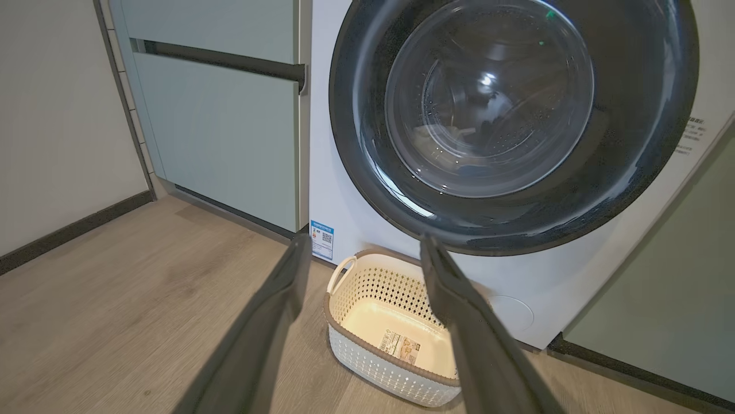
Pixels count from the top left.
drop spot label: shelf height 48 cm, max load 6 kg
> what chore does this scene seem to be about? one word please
laundry
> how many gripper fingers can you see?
two fingers
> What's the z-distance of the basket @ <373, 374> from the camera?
~18.5 inches
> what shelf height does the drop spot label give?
the label gives a shelf height of 48 cm.
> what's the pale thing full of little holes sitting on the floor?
it's a plastic basket.
